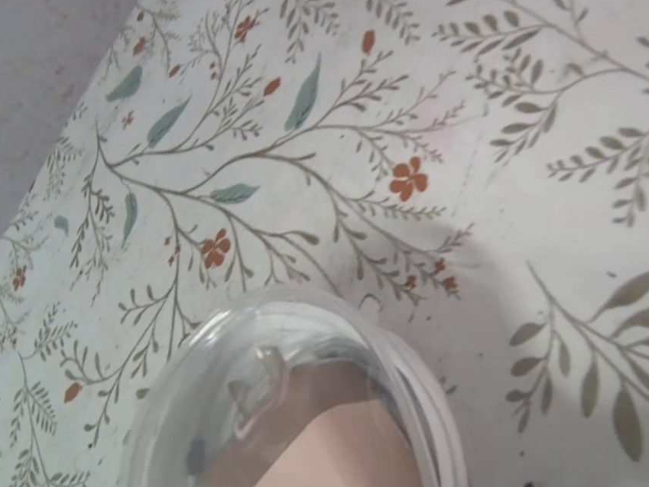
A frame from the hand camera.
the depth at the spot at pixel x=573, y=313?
That's 11.5 cm.
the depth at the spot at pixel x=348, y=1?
That's 21.7 cm.
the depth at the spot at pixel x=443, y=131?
That's 16.1 cm.
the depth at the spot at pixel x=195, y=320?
That's 21.3 cm.
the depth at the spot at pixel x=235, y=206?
That's 22.0 cm.
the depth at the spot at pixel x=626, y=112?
That's 12.2 cm.
